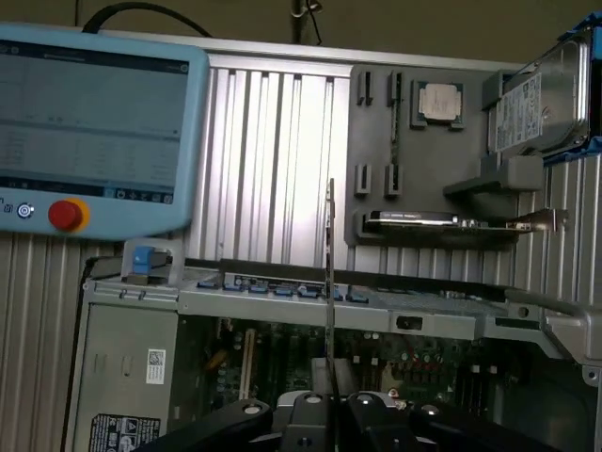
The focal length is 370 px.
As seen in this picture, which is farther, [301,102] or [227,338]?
[301,102]

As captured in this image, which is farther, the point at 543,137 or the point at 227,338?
the point at 227,338

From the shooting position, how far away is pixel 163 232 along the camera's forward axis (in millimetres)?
404

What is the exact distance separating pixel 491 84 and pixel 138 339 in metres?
0.45

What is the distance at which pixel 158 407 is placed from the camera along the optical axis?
0.896 feet

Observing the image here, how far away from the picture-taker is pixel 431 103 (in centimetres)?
43.1

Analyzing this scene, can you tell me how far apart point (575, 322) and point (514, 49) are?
1.42 metres

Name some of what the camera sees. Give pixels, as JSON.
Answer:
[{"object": "long thin green circuit-board ram", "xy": [330, 273]}]

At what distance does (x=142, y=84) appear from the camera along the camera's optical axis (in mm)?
414

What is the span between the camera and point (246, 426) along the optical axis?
94mm

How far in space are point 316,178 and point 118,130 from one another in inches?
9.13

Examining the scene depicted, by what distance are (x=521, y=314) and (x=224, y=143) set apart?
355 mm

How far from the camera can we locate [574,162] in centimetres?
45.9

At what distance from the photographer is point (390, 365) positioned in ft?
1.39

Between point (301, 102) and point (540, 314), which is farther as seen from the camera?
point (301, 102)

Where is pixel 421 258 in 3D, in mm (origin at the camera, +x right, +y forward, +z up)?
(148, 449, -34)

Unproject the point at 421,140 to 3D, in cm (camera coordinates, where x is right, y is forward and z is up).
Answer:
(14.6, 44.2, 10.7)

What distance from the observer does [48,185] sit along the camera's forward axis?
0.41 metres
